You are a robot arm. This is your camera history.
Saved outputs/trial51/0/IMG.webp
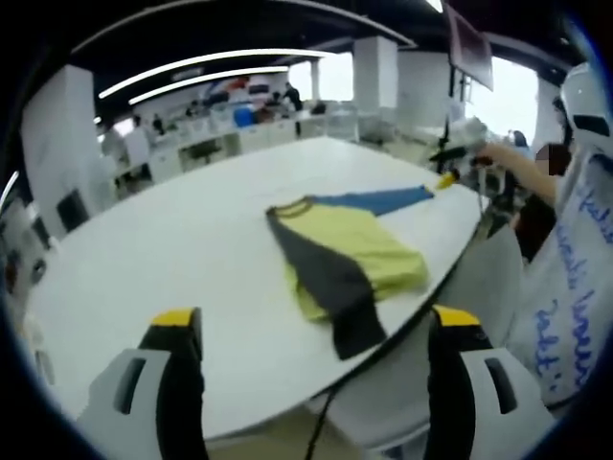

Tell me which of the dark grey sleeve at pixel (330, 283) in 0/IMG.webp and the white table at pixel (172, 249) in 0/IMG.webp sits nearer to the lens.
The dark grey sleeve.

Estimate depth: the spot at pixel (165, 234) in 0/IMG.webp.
52.5 centimeters.

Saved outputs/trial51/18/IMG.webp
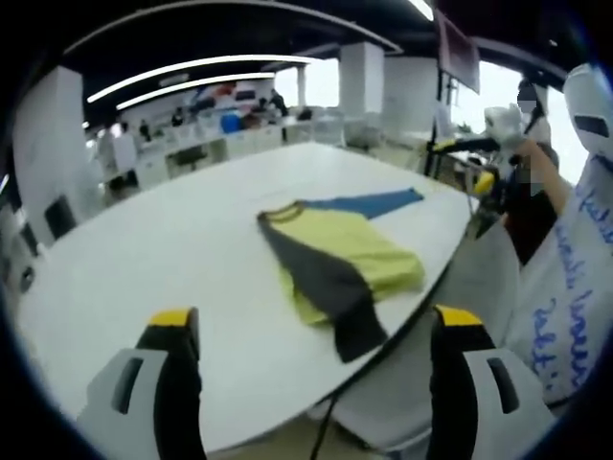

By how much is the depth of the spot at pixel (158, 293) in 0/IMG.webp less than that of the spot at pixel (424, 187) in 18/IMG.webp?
42.4 centimeters.

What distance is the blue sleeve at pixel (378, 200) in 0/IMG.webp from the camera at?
62.8 centimeters.

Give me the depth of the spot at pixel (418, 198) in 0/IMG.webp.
64.4 centimeters.

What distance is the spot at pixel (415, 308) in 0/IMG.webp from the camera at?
32.1 centimeters.

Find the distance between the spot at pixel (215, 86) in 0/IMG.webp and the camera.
482.6 centimeters.

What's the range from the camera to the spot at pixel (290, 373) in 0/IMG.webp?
24.1 centimeters.

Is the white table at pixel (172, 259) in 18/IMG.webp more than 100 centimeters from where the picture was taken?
No.

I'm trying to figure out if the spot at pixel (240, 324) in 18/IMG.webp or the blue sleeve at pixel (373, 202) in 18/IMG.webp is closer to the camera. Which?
The spot at pixel (240, 324) in 18/IMG.webp.

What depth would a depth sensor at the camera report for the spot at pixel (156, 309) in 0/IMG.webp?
31.3 centimeters.

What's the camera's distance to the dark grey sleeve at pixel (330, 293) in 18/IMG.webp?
32.8 centimeters.

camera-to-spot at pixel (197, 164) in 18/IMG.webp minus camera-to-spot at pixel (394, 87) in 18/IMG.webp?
-95.3 centimeters.

